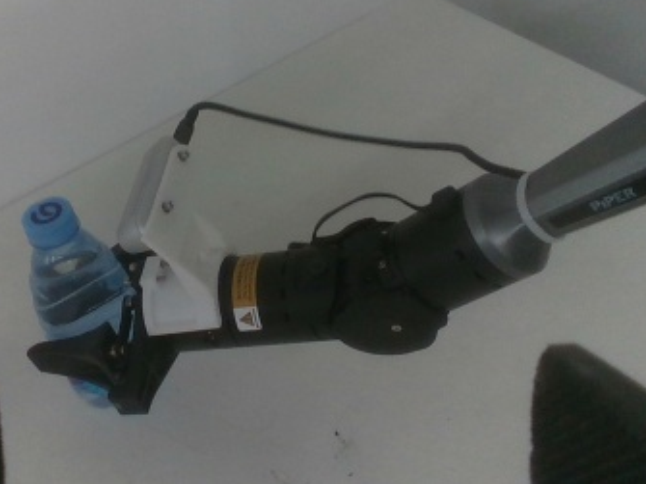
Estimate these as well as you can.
Edge to edge, how wide is the bottle? Answer in centimeters. No need to be exact. Write numbers in words.
five centimetres
camera to the bottle distance pls
Answer in centimeters. No need to be exact. Write numbers in words.
fifty-two centimetres
